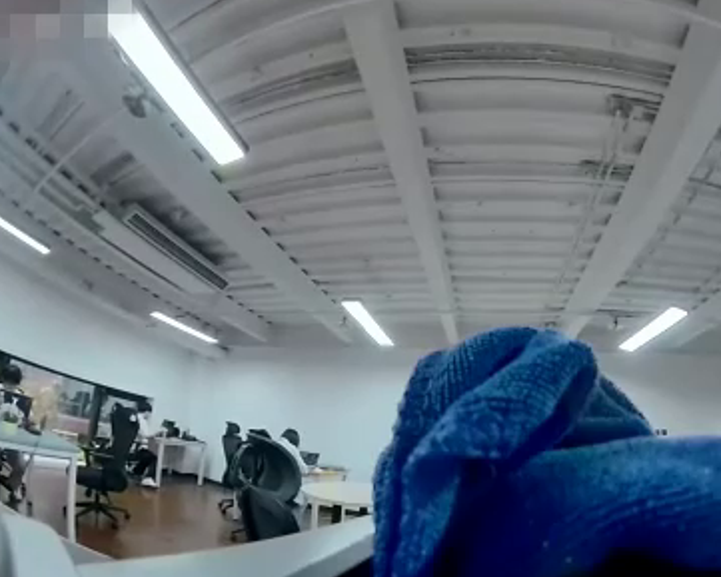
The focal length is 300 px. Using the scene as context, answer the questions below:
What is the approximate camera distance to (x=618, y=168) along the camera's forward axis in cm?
143.4

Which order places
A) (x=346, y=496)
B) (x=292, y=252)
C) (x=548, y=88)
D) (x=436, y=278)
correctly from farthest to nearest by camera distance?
1. (x=292, y=252)
2. (x=436, y=278)
3. (x=346, y=496)
4. (x=548, y=88)

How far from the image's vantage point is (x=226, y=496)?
3724 mm

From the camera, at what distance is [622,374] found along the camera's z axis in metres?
2.67

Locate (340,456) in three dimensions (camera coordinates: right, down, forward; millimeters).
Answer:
(-366, 2147, 3666)

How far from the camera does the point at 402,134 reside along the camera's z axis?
65.26 inches

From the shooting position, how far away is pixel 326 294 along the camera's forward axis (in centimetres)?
395.8

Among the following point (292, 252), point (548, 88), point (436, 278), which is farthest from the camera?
point (292, 252)

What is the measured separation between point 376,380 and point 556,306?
2.48m

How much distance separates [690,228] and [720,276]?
98.3cm

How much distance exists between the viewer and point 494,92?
1.41 metres

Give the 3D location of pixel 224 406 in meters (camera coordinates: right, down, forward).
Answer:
(-2.245, 1.753, 4.690)

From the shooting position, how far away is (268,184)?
8.295 ft

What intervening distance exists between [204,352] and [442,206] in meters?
4.50

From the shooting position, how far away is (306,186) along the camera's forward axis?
246.8 centimetres

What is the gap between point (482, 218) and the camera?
2212 mm

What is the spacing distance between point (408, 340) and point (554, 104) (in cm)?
321.4

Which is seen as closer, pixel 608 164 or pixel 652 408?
pixel 608 164

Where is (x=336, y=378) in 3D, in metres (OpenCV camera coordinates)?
(-0.366, 1.219, 4.167)

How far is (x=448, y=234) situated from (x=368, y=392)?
7.893ft

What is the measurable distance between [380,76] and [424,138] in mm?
527

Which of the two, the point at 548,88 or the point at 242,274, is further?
the point at 242,274
